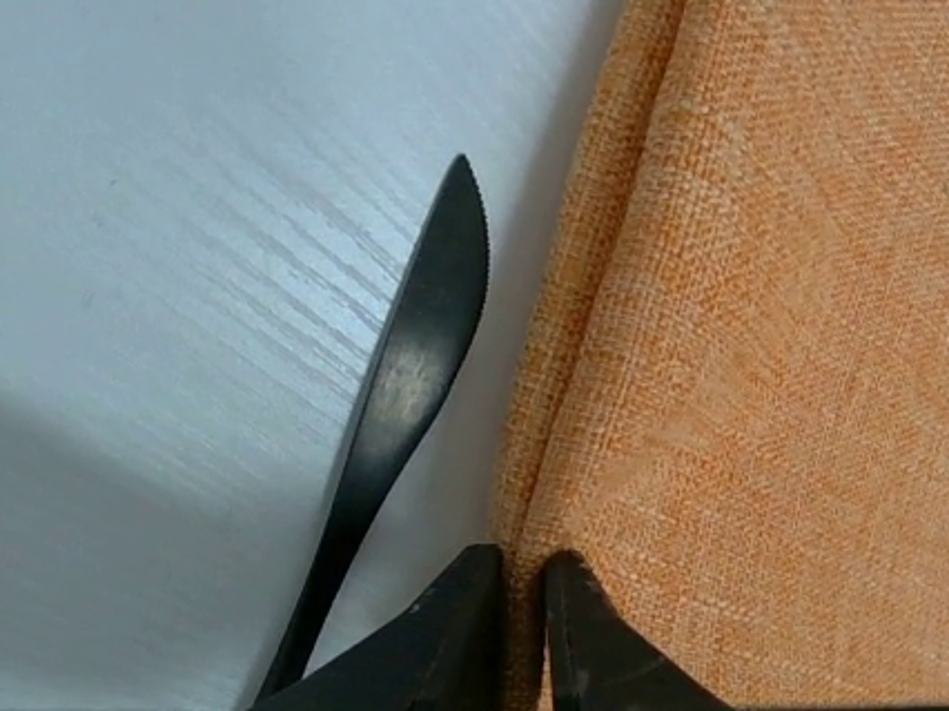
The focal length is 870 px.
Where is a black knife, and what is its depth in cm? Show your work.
Pixel: (408, 380)
Edge pixels: (350, 421), (417, 447)
Apparent size = sqrt((417 - 350)^2 + (447 - 421)^2) = 72 px
Physical size: about 1.2 cm
Distance = focal length * physical size / apparent size = 870 * 1.2 / 72 = 14.5 cm
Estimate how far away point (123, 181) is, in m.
0.121
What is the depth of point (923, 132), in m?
0.188
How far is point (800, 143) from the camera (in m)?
0.168
